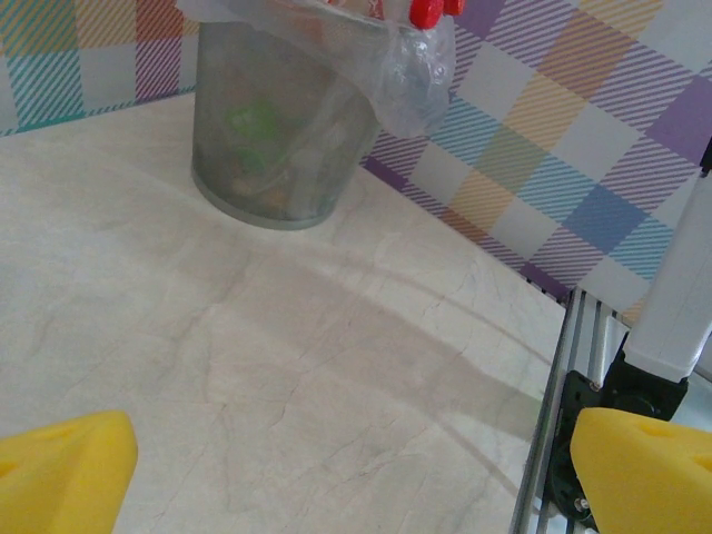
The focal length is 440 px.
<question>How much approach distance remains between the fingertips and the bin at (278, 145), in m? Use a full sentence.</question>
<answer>The forward distance from the fingertips along the tool axis to the bin at (278, 145) is 0.427 metres.</answer>
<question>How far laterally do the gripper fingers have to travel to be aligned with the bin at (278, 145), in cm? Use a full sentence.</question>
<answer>I need to move sideways to line up with the bin at (278, 145), and the move is 7.9 centimetres to the left.</answer>
